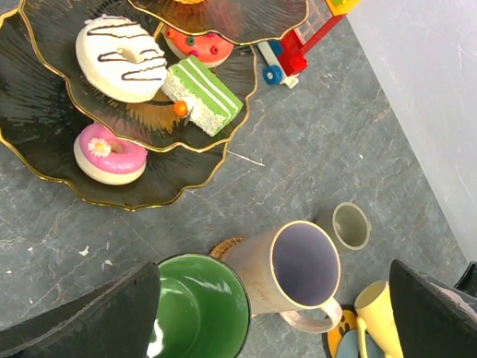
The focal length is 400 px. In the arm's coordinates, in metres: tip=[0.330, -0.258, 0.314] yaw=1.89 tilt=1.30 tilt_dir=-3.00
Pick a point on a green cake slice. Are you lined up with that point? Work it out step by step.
Green cake slice: pixel (199, 94)
Spot straight below the gripper: (110, 333)
Gap right in the picture ≈ 0.017 m
Gap up in the picture ≈ 0.185 m
Picture right, in the arm's axes = (cos(yaw), sin(yaw)) = (cos(1.89), sin(1.89)) = (-0.314, 0.949)
Picture up, in the arm's axes = (-sin(yaw), cos(yaw)) = (-0.949, -0.314)
Move = gap right * picture right + gap up * picture up = 0.017 * (-0.314, 0.949) + 0.185 * (-0.949, -0.314) = (-0.181, -0.042) m
Goal = tip + move = (0.330, -0.258) + (-0.181, -0.042) = (0.149, -0.300) m
Distance to move = sqrt((-0.181)^2 + (-0.042)^2) = 0.186 m
Lined up (within 0.02 m)? 0.186 >= 0.02, so no
